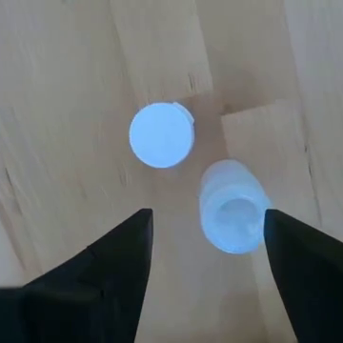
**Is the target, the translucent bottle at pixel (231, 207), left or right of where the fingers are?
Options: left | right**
right

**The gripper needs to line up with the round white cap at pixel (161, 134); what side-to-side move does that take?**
left: 1.8 centimeters

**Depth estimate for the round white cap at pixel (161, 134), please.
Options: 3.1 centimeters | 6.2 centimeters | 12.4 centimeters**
12.4 centimeters

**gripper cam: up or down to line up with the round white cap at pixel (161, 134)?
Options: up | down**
up

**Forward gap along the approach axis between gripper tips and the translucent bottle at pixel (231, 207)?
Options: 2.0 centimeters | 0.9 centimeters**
2.0 centimeters

